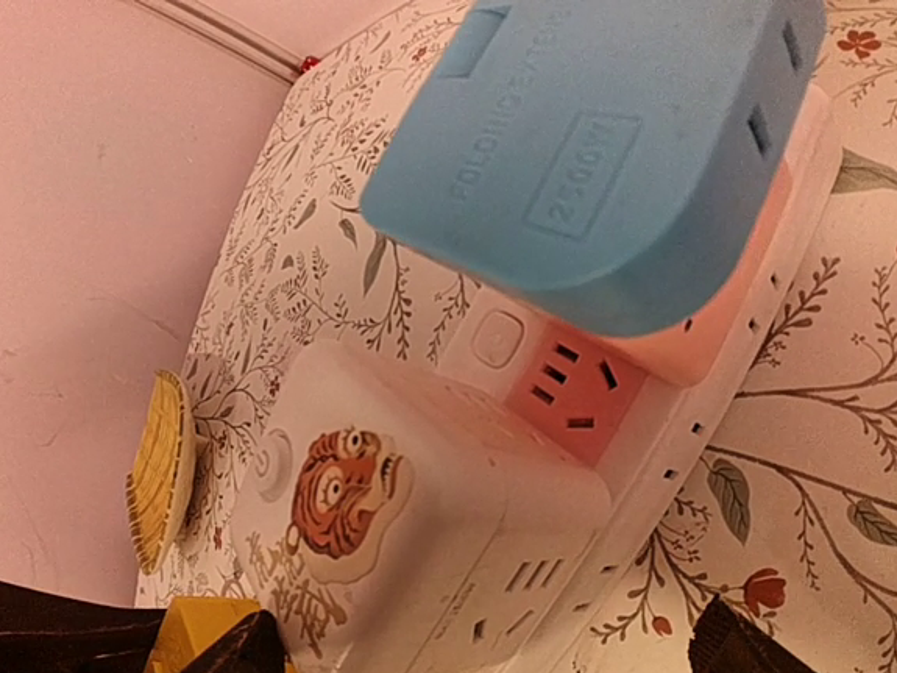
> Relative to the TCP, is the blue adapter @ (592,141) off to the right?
yes
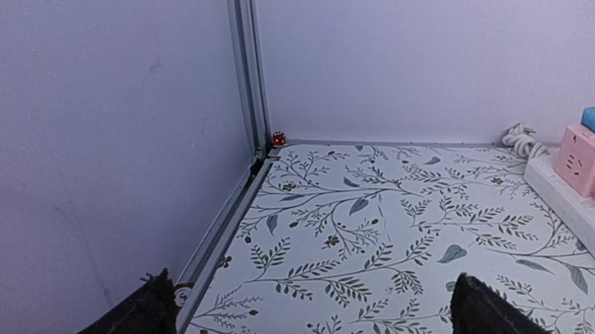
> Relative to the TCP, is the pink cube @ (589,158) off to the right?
yes
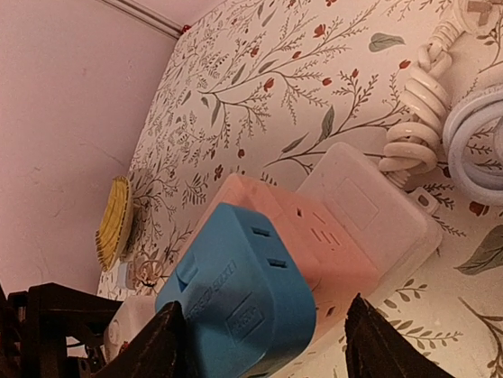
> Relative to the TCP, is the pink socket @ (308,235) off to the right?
yes
